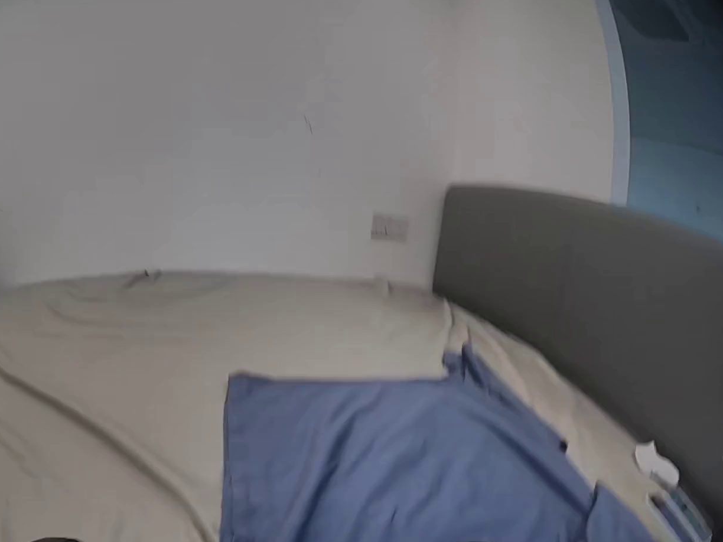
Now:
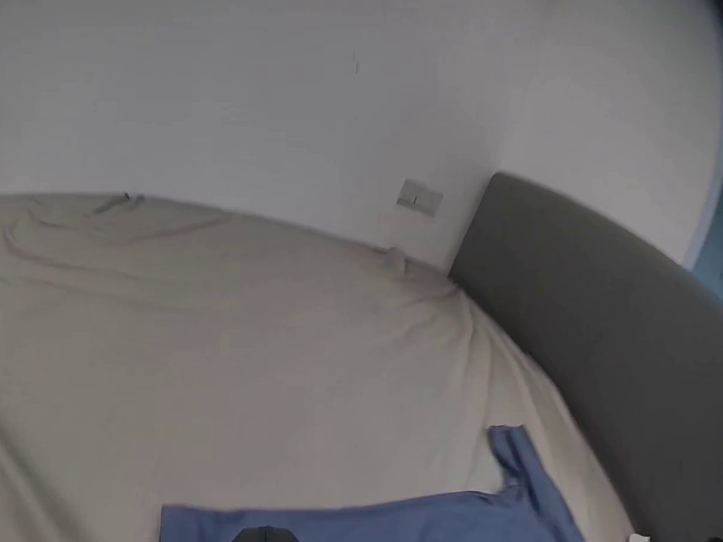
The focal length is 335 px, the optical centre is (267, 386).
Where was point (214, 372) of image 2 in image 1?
[239, 370]
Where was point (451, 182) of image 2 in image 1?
[413, 207]
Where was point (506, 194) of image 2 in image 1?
[460, 201]
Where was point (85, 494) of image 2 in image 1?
[158, 438]
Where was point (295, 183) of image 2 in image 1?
[283, 240]
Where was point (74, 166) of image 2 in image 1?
[99, 253]
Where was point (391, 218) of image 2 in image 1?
[370, 251]
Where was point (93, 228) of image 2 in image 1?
[127, 298]
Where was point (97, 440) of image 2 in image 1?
[162, 411]
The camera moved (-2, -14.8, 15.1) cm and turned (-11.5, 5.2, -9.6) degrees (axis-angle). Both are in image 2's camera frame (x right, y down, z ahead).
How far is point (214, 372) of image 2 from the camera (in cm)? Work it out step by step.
Match in image 1: (239, 370)
Lens distortion: small
With the camera's turn undone = (239, 370) rotated by (11.5, -5.2, 9.6) degrees = (216, 293)
Shift in y = 293 - 372 = -79 px
Pixels from centre = 293 - 386 = -93 px
Depth = (focal length × move down - pixels from centre × move ahead) / shift = (335 × (-14.8) - (-93) × 15.1) / (-79) = (-4958 - (-1404.3)) / (-79) = -3553.7 / (-79) = 45.0 cm
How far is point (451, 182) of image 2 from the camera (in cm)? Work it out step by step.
Match in image 1: (413, 207)
Lens distortion: too large to triangulate
Estimated depth ≈ 99.7 cm
